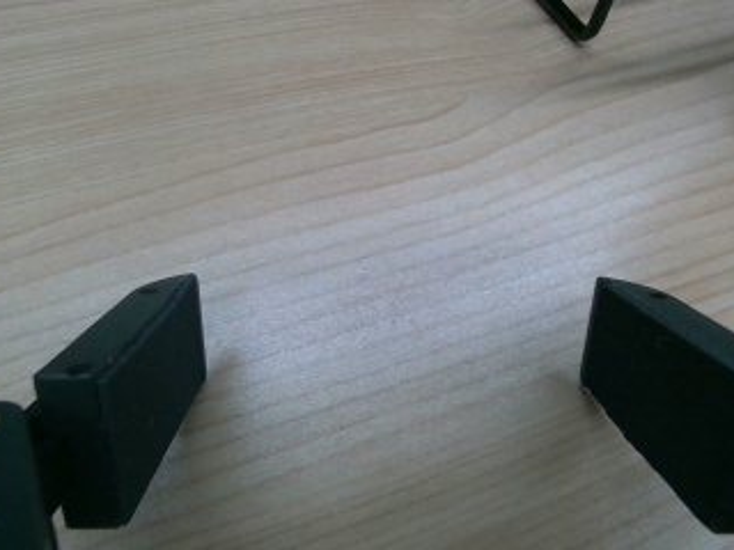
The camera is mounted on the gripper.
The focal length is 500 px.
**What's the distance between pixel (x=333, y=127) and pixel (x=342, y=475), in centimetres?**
9.1 centimetres

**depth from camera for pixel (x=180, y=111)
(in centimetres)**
14.0 centimetres

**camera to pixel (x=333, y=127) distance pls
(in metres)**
0.139 metres

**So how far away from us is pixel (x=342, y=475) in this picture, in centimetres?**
9.5 centimetres

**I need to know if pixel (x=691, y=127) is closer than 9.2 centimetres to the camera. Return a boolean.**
false

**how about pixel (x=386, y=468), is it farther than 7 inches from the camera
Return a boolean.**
false

